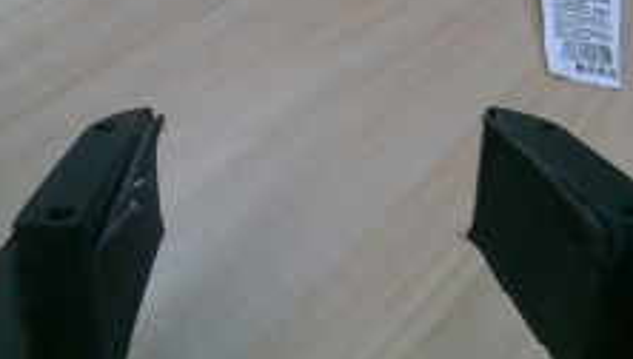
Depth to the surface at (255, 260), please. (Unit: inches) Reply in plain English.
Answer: Close to 6.0 in.
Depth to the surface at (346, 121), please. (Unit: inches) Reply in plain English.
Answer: Close to 7.1 in.
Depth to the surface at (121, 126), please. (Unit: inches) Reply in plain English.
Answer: Close to 3.5 in.
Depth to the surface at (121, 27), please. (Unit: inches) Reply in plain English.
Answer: Close to 6.9 in.
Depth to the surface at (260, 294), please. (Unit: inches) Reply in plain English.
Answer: Close to 5.9 in.
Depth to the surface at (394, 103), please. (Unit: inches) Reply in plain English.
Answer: Close to 7.4 in.
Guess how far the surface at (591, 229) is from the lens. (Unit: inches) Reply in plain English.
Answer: Approximately 3.0 in.
